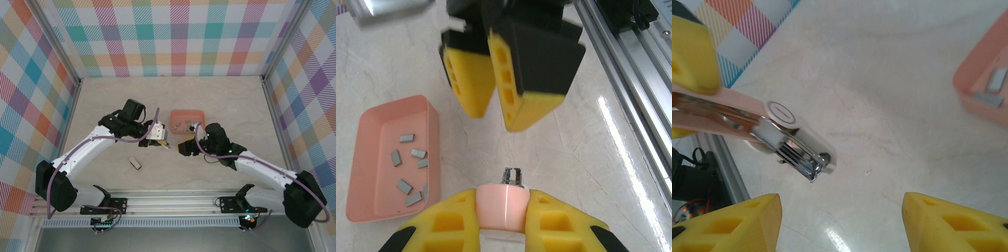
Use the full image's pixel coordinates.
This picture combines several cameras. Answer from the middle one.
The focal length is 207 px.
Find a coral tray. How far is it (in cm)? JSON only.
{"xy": [434, 136], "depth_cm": 32.5}
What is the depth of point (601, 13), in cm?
35.7
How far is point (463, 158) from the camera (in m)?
0.321
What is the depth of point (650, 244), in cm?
22.9
